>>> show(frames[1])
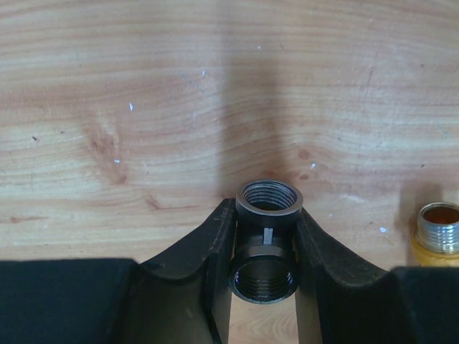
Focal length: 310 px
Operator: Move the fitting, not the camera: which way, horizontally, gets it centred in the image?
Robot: left
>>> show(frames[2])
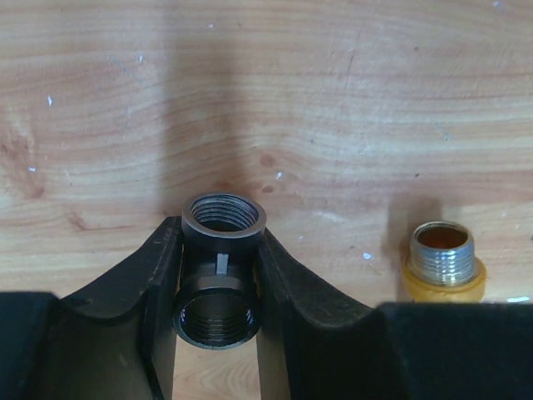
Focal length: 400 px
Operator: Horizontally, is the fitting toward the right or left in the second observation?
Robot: right
